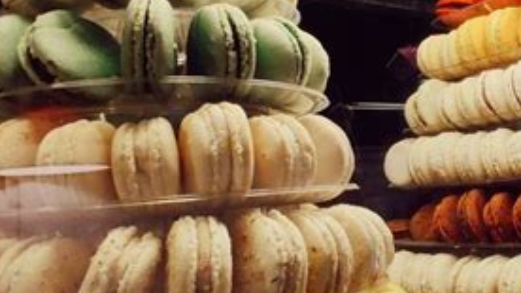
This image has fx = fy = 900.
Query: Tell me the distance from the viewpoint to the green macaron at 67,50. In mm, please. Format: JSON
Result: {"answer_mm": 401}
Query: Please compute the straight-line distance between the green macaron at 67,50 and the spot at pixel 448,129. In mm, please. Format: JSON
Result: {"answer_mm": 473}
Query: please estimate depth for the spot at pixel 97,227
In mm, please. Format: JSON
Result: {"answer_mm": 377}
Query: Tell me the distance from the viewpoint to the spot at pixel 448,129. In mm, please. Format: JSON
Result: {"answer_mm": 829}
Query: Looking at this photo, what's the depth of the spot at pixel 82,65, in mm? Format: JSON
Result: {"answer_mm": 401}
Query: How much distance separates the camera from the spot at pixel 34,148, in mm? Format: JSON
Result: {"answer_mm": 381}
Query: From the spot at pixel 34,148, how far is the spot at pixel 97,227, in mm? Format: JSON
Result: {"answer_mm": 43}
